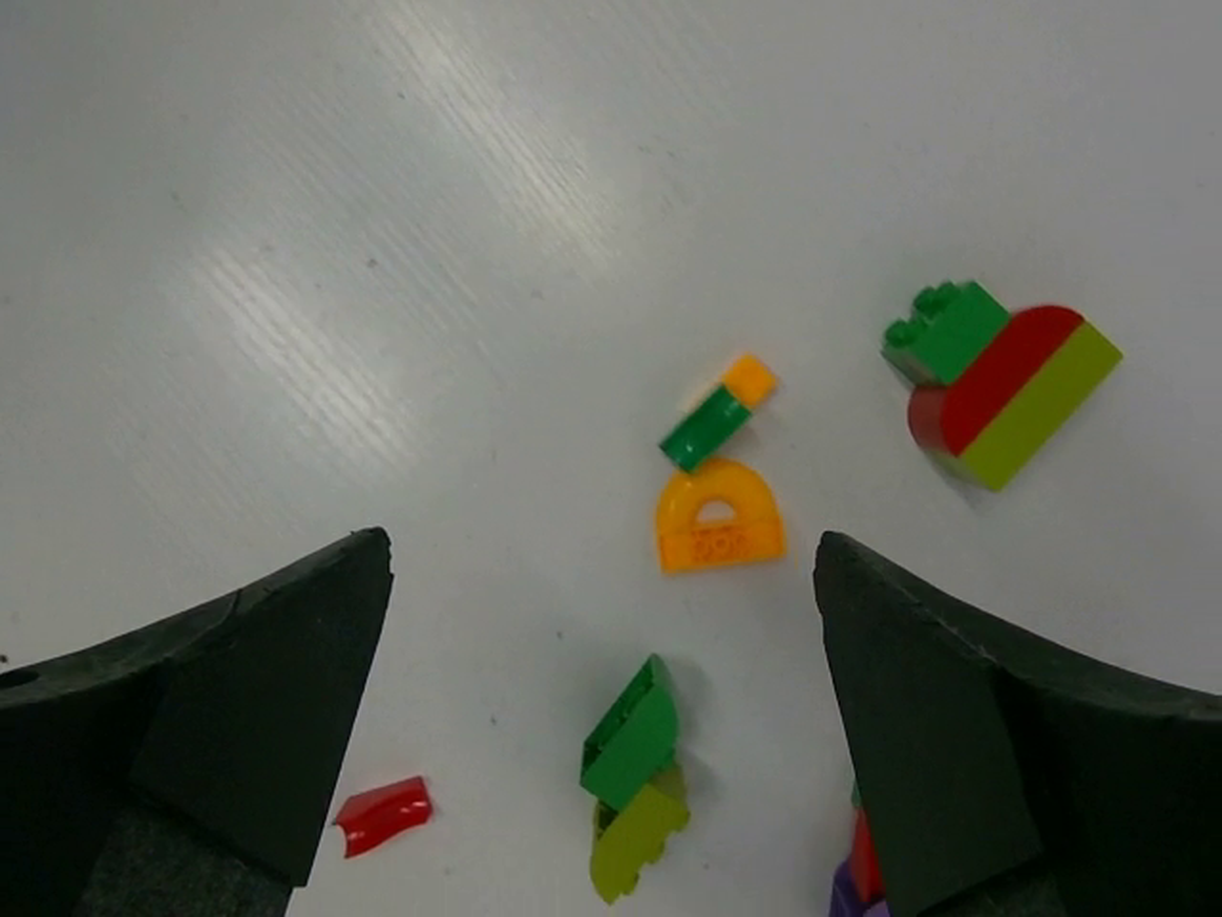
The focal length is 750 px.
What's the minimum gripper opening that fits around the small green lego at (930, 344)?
About 3.9 cm.
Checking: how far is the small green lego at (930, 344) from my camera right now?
About 25.3 cm.
